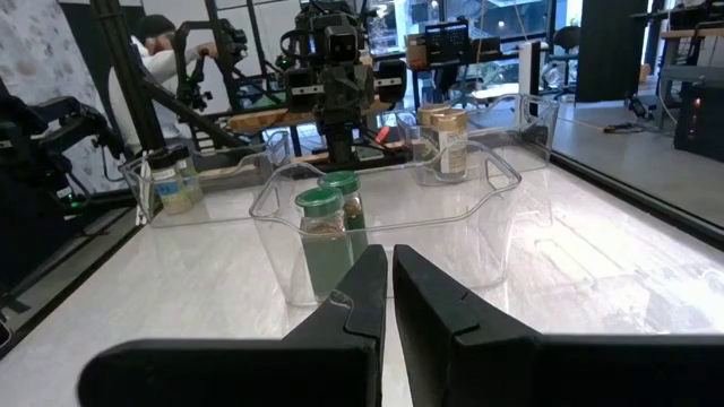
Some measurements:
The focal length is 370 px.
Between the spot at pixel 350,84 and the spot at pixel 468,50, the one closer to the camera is the spot at pixel 350,84.
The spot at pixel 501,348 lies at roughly 43mm from the camera.
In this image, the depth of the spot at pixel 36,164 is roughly 736mm.
